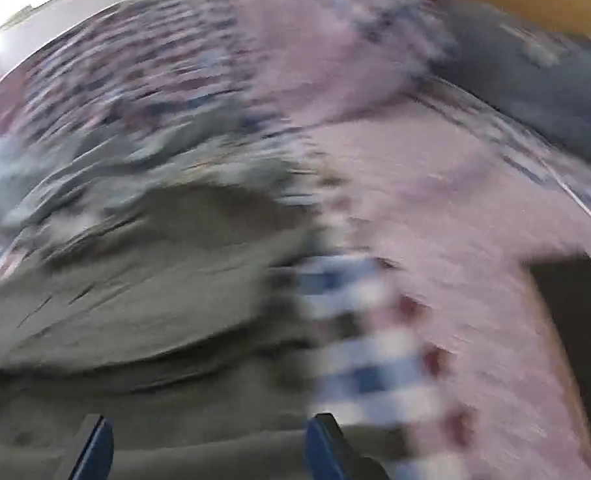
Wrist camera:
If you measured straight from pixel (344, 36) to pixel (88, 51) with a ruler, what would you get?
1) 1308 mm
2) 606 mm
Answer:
2)
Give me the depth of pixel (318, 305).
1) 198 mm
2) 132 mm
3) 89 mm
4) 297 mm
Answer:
4)
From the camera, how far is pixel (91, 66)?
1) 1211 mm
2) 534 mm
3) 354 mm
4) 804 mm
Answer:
4)
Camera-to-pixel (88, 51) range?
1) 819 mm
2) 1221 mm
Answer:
1)
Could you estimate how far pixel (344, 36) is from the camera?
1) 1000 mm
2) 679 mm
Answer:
2)
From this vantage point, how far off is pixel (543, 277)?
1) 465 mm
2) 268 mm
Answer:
2)
